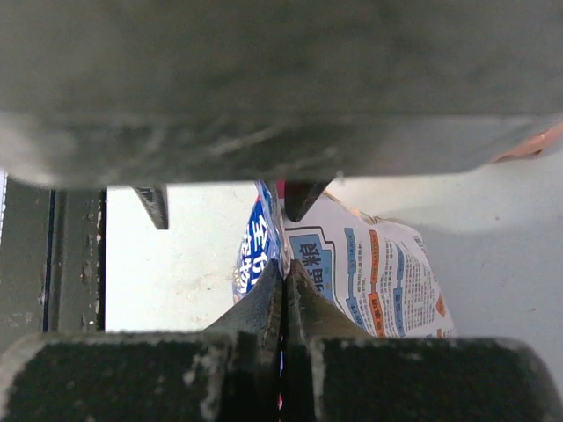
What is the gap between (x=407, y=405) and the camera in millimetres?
30

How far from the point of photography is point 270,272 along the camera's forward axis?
0.377ft

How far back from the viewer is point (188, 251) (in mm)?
436

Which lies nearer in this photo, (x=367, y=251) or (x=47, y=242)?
(x=367, y=251)

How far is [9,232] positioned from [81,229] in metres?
0.087

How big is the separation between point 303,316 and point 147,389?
2.13 inches

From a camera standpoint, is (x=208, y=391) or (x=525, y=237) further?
(x=525, y=237)

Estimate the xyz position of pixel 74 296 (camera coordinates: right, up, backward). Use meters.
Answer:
(-0.234, -0.097, -0.428)

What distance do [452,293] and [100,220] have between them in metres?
0.410

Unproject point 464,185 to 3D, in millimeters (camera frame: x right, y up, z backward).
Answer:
(214, 30, -438)

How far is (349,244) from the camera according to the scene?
21.7 cm

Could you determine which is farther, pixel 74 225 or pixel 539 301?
pixel 74 225

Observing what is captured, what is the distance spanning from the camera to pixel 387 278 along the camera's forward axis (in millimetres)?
245

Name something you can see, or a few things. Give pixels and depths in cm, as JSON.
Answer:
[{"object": "bag", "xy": [369, 265], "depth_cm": 23.0}]

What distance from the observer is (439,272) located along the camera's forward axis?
0.415 metres

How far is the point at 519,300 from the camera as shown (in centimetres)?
40.3

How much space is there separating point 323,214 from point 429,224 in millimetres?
270

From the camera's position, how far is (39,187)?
1.515 ft
